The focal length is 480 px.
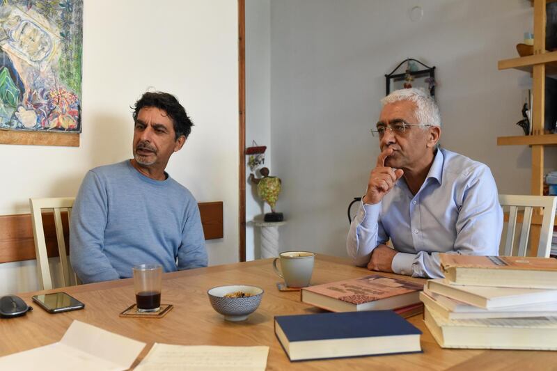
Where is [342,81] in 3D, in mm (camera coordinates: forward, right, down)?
(3777, 511, -829)

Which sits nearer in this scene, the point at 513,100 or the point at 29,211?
the point at 29,211

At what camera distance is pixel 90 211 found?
1786 mm

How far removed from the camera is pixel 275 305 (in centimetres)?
109

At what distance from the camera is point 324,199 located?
3.93 m

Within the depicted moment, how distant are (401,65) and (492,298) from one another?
2832 millimetres

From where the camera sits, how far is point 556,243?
2.33 meters

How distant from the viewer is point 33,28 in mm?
1913

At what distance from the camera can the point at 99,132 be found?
7.11 ft

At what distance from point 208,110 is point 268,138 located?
5.93 ft

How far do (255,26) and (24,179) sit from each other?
9.26ft

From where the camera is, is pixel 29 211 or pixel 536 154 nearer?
pixel 29 211

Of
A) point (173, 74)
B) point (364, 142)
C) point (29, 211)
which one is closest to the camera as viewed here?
point (29, 211)

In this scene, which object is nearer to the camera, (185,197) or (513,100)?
(185,197)

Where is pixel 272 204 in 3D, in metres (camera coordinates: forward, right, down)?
(4.14, -0.05, 0.17)

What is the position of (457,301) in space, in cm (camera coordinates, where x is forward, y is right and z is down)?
(83, 31, 20)

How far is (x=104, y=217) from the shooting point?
1.82 m

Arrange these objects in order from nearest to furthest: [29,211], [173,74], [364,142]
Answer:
[29,211] < [173,74] < [364,142]

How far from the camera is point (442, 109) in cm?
317

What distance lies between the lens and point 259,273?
57.8 inches

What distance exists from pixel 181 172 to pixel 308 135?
1.78m

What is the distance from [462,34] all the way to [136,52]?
2041 mm

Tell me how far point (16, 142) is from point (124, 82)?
0.56 meters
